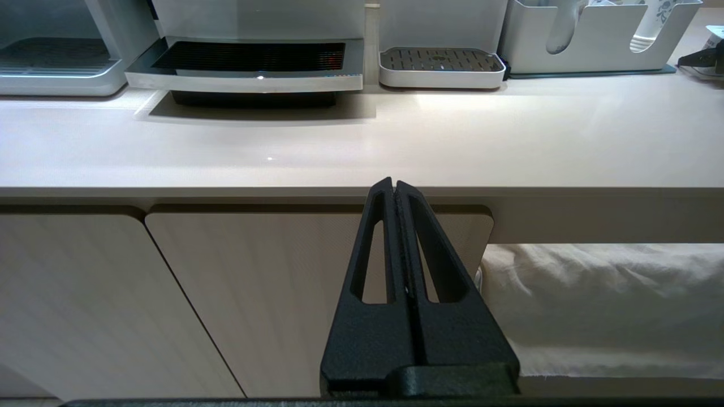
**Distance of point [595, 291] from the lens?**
0.725 m.

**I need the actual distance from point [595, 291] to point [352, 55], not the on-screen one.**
0.645 m.

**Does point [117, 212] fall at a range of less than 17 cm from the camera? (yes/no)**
No.

